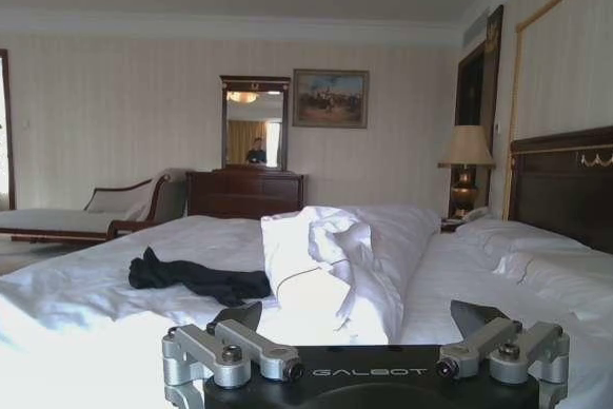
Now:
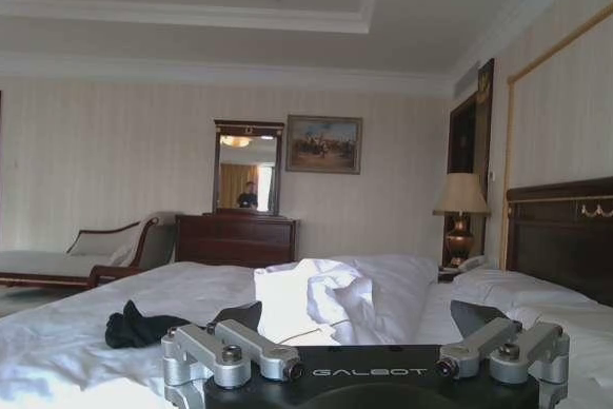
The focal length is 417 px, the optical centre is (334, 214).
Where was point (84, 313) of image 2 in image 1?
[108, 260]
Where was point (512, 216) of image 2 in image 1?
[515, 167]
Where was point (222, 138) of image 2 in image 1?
[229, 94]
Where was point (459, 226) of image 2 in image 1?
[464, 178]
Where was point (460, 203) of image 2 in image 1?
[466, 156]
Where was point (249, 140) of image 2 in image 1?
[255, 96]
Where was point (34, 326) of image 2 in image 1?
[65, 270]
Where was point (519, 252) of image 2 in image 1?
[521, 202]
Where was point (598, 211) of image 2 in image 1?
[597, 160]
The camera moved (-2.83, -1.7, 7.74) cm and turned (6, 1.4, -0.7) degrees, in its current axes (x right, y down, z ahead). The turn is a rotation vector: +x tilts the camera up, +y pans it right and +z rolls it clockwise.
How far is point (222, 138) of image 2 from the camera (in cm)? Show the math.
Match in image 1: (229, 94)
Lens distortion: small
Without the rotation = (229, 94) rotated by (-6, -1.4, 0.7) degrees = (222, 138)
Parallax in x = 222 - 222 = 0 px, too small to triangulate
Depth by eye: about 439.6 cm
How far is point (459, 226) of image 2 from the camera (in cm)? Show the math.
Match in image 1: (464, 178)
Lens distortion: small
Without the rotation = (464, 178) rotated by (-6, -1.4, 0.7) degrees = (453, 223)
Parallax in x = 453 - 459 = -6 px, too small to triangulate
Depth by eye: about 316.5 cm
